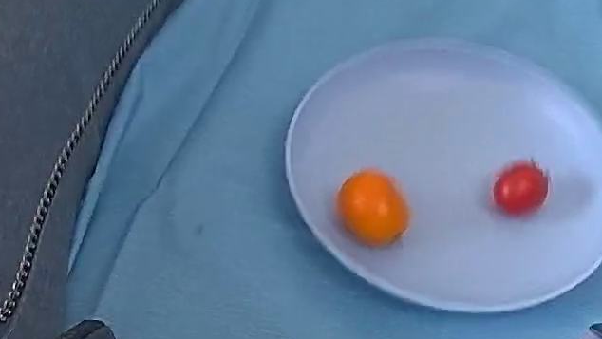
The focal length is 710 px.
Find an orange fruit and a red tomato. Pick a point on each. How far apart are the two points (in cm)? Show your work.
Orange fruit: pixel (370, 207), depth ≈ 36.8 cm
Red tomato: pixel (520, 186), depth ≈ 38.6 cm
Offset in the image plane ≈ 8.5 cm
Depth offset = 38.6 - 36.8 = 1.8 cm
Distance = √(offset in the image plane² + depth offset²) = √(8.5² + 1.8²) = 8.7 cm
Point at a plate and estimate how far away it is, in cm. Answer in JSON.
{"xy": [449, 284], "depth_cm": 36.6}
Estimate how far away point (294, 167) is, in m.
0.390
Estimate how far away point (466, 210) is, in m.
0.399
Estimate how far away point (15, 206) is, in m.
0.310
